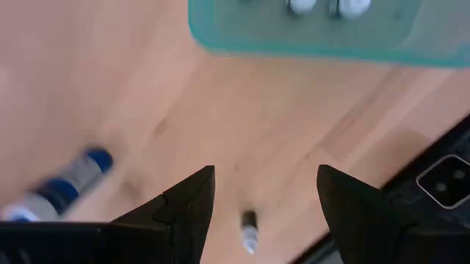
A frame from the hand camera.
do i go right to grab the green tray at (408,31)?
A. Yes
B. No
A
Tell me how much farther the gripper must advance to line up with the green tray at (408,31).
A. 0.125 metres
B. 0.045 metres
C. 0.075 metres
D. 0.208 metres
A
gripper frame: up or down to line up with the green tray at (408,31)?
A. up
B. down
A
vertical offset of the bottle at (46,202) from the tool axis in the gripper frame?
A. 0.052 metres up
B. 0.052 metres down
B
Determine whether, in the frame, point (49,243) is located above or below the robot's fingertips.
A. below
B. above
A
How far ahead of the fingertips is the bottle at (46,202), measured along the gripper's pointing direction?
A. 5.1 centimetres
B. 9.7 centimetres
A
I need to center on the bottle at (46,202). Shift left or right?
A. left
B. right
A
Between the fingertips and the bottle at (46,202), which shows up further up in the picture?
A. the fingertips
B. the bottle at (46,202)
A
